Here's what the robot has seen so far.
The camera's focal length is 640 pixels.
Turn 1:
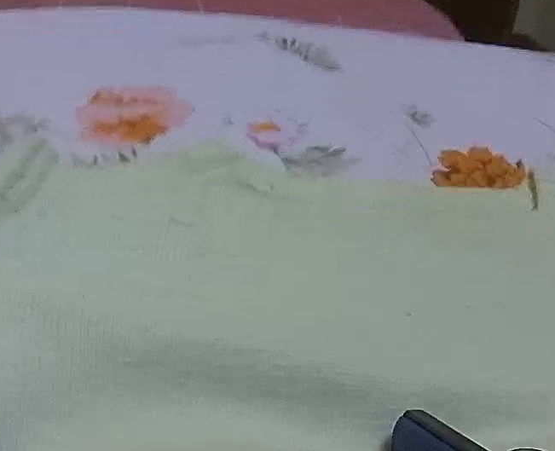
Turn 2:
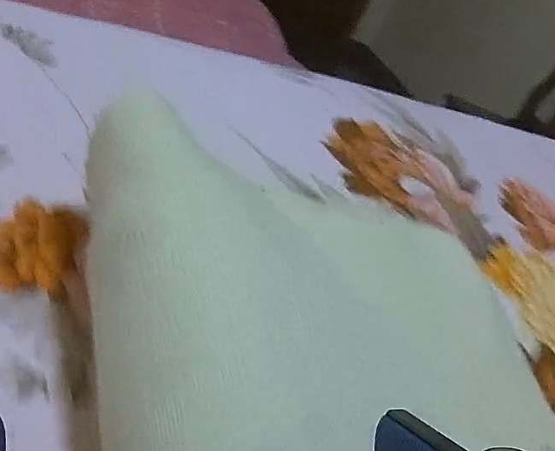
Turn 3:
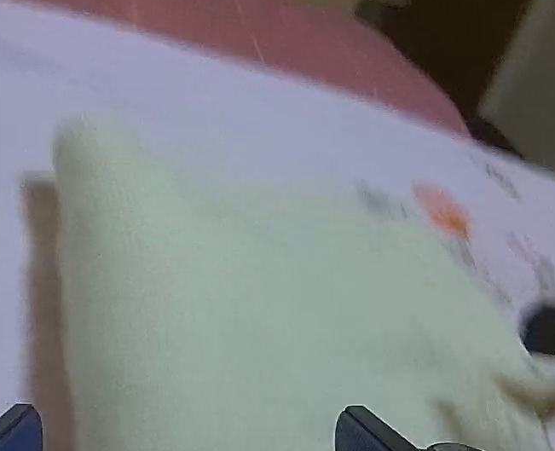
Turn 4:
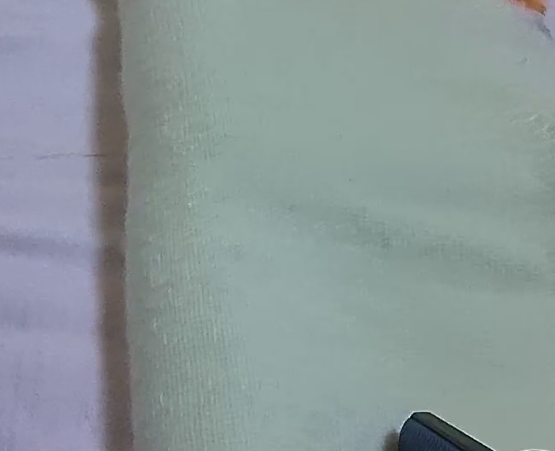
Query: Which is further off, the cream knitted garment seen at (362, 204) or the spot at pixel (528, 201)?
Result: the spot at pixel (528, 201)
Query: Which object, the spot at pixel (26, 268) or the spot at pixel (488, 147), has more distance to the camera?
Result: the spot at pixel (488, 147)
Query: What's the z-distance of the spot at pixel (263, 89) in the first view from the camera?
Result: around 33.5 cm
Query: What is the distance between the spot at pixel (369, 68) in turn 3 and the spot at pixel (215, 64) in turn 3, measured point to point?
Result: around 130.2 cm
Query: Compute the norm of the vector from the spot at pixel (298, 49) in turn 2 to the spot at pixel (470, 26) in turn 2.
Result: around 85.2 cm
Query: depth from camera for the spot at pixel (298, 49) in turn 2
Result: around 309.0 cm
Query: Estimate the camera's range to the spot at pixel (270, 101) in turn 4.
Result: around 17.5 cm
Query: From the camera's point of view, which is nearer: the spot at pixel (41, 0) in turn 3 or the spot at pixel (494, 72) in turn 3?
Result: the spot at pixel (41, 0) in turn 3
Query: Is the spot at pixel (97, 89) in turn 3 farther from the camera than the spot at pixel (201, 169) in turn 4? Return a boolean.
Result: true
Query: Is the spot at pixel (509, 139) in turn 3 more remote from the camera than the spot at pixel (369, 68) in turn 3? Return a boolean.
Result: true
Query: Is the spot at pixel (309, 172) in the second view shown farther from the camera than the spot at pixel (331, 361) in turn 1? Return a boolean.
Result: true
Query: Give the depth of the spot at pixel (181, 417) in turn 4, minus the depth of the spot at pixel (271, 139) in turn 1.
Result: -17.4 cm
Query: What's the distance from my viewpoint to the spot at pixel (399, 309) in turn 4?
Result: around 16.2 cm
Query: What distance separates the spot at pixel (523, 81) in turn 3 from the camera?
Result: around 348.7 cm
